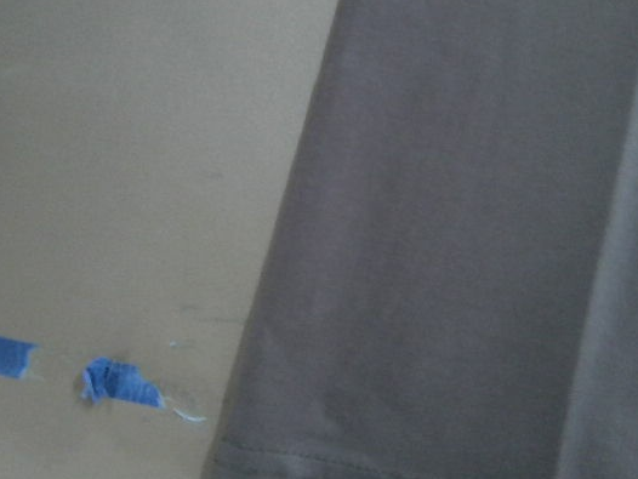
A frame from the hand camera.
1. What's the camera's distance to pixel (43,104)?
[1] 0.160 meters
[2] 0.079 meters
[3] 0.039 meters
1
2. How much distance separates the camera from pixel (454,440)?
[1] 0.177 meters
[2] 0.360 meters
1
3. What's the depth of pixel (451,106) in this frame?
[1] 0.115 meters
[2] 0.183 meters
2
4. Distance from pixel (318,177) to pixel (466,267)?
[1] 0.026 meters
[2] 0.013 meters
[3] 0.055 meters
3
